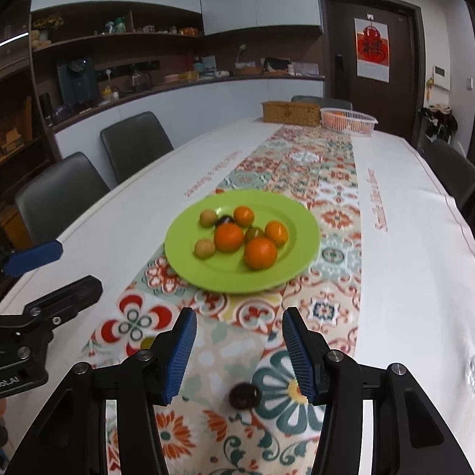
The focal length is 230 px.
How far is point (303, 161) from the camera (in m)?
0.532
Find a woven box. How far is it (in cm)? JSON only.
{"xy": [275, 111], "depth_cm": 85.5}
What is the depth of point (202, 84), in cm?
137.8
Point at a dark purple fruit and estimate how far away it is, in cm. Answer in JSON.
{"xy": [227, 218], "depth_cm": 32.7}
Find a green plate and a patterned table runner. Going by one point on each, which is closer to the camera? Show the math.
Green plate: at (222, 273), depth ≈ 27.0 cm
Patterned table runner: at (306, 164), depth ≈ 51.9 cm
Comparison: 27.0 < 51.9
Answer: green plate
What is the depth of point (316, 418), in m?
0.149
